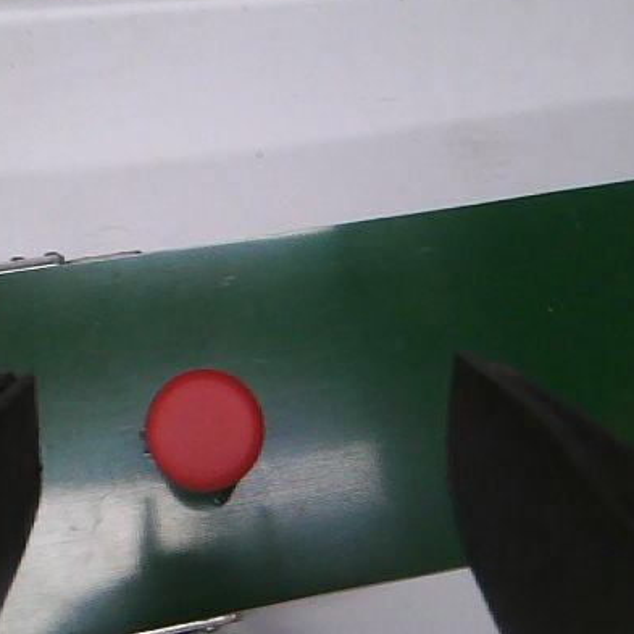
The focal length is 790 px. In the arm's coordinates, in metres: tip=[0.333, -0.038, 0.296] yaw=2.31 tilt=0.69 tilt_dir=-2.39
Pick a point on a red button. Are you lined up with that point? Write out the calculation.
Red button: pixel (205, 426)
Going straight down, the gripper lands at: (227, 496)
Gap right in the image ≈ -0.009 m
Gap up in the image ≈ 0.020 m
Image right, in the arm's axes = (cos(yaw), sin(yaw)) = (cos(2.31), sin(2.31)) = (-0.674, 0.739)
Image up, in the arm's axes = (-sin(yaw), cos(yaw)) = (-0.739, -0.674)
Move = gap right × image right + gap up × image up = -0.009 × (-0.674, 0.739) + 0.020 × (-0.739, -0.674) = (-0.009, -0.020) m
Target = tip + move = (0.333, -0.038) + (-0.009, -0.020) = (0.324, -0.058) m
Distance to move = √((-0.009)² + (-0.020)²) = 0.022 m
Lined up (within 0.02 m)? 0.022 ≥ 0.02, so no
